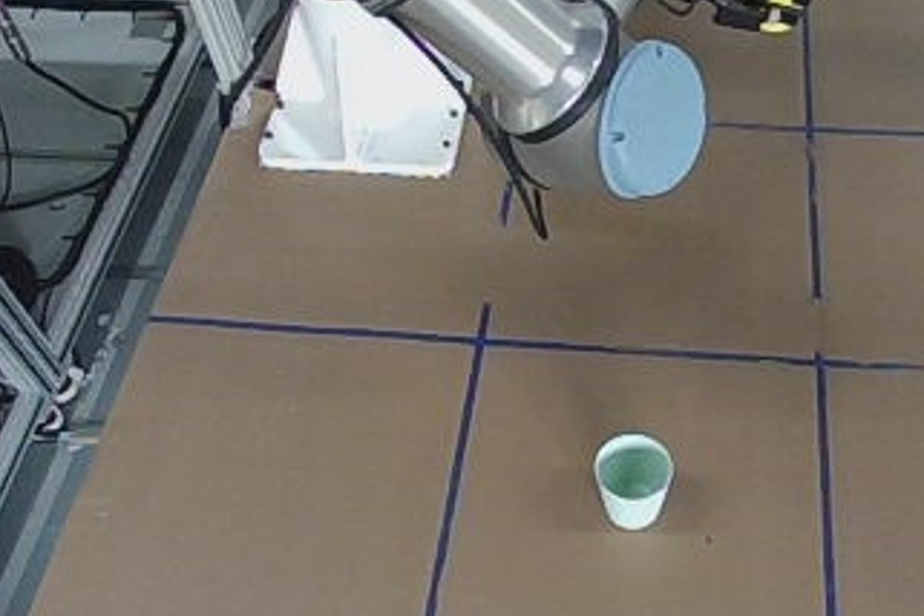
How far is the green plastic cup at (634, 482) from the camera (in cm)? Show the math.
Endpoints: (634, 433), (634, 531)
Real size ≈ 10.2 cm
Apparent size = 531 - 433 = 98 px
Focal length ≈ 1060 px
Distance = focal length * real size / apparent size = 1060 * 10.2 / 98 = 110.3 cm
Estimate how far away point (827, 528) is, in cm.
111.7
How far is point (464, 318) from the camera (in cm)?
127.1
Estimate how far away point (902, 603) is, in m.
1.064
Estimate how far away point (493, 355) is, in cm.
124.0
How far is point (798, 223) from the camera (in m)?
1.361
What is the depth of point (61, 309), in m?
2.179
